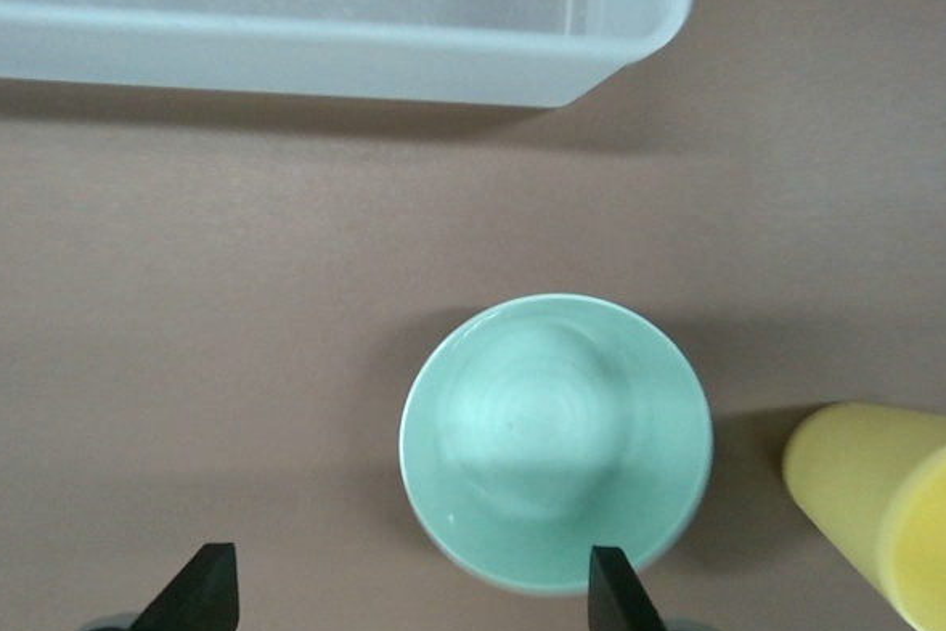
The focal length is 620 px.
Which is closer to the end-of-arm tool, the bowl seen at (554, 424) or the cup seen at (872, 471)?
the bowl
